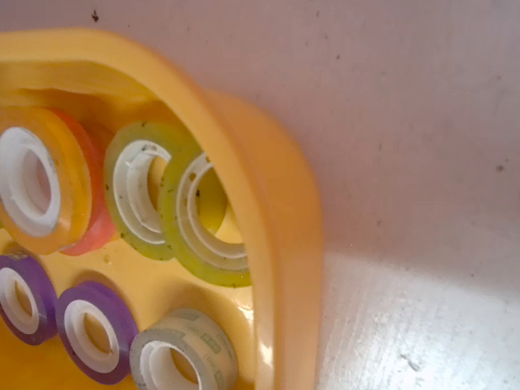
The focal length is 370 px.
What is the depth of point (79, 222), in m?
0.152
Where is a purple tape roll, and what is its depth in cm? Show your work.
Location: (89, 300)
Edge pixels: (76, 285), (122, 379)
Apparent size = sqrt((122 - 76)^2 + (379 - 285)^2) = 105 px
True size ≈ 5.0 cm
Distance from the camera = focal length * true size / apparent size = 370 * 5.0 / 105 = 17.6 cm
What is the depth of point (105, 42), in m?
0.075
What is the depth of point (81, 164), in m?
0.149
